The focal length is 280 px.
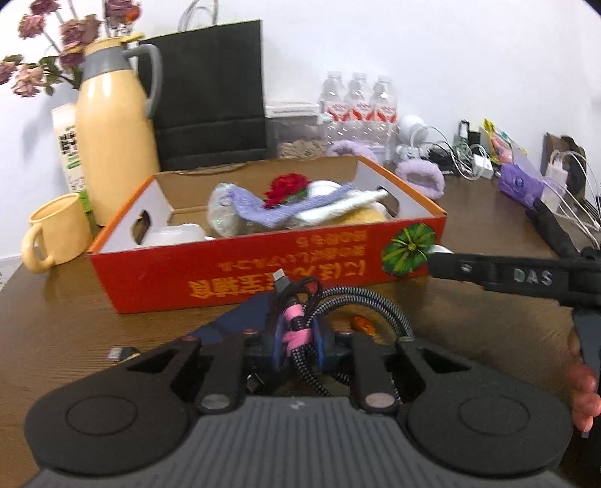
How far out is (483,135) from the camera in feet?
2.191

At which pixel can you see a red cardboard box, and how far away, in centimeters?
(263, 263), 22.5 centimeters

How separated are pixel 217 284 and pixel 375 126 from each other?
55.2 cm

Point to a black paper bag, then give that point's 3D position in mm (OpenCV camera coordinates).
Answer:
(210, 98), at (-167, -291, 459)

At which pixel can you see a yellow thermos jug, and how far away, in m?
(113, 150), 0.338 m

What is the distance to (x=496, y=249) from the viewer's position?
0.318 m

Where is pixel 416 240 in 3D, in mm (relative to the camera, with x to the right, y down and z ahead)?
(108, -10, 244)

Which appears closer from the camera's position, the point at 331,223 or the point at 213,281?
the point at 213,281

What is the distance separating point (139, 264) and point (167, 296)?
39 millimetres

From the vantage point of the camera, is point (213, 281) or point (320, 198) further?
point (320, 198)

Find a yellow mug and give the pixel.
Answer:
[56, 233]

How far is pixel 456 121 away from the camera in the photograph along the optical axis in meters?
0.664

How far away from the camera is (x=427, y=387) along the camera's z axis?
0.062 metres

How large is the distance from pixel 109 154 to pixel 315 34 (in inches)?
19.96

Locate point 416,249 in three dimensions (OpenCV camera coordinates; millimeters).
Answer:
(111, -1, 250)

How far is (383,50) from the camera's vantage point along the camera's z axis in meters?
0.539

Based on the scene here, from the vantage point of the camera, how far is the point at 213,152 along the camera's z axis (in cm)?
51.2

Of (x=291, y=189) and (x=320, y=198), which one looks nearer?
(x=320, y=198)

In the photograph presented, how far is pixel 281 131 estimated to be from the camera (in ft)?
1.657

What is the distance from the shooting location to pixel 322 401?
61 millimetres

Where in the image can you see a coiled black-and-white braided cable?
(361,297)

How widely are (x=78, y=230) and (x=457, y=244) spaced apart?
0.533 metres
